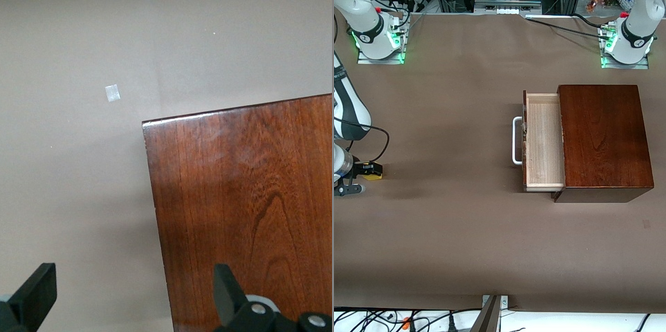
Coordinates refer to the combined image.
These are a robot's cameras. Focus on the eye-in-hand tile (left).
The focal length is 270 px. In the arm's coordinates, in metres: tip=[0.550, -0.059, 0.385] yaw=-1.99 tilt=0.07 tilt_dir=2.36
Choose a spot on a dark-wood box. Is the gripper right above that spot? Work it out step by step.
Dark-wood box: at (254, 214)
Spot straight below the gripper: (151, 171)
Gap right in the image: about 0.138 m
Gap up in the image: about -0.026 m
Image right, in the arm's axes = (cos(yaw), sin(yaw)) = (cos(-1.99), sin(-1.99)) = (-0.407, -0.913)
Image up, in the arm's axes = (-sin(yaw), cos(yaw)) = (0.913, -0.407)
Move = gap right * image right + gap up * image up = 0.138 * (-0.407, -0.913) + (-0.026) * (0.913, -0.407) = (-0.080, -0.115) m
Target = tip + move = (0.550, -0.059) + (-0.080, -0.115) = (0.470, -0.174) m
Length of the move = sqrt((-0.080)^2 + (-0.115)^2) = 0.140 m
Lined up (within 0.02 m)? 0.140 >= 0.02, so no
